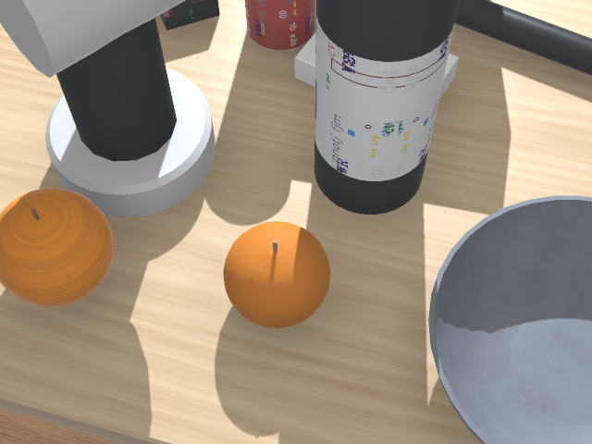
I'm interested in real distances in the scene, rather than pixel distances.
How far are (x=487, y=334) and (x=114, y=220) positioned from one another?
10.05 inches

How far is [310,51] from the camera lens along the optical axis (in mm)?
606

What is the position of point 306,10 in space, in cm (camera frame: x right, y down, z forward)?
(0.8, -15.5, 60.9)

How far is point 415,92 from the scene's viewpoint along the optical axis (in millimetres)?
459

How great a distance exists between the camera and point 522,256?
0.52m

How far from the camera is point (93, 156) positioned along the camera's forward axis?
1.786 feet

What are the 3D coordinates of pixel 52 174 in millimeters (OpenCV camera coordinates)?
(-170, -33, 580)

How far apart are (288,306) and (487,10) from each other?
296 millimetres

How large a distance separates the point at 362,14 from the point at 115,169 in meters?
0.21

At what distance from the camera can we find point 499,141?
591mm

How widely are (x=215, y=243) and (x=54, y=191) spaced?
11.0 cm

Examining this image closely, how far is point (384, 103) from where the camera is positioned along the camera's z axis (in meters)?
0.46

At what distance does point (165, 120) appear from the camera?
534mm

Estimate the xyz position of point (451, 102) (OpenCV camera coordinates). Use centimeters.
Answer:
(11.5, -8.8, 61.0)

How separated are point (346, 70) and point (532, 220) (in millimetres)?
158

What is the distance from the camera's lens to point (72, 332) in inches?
20.35

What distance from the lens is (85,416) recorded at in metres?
0.49

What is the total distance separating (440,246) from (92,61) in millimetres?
249
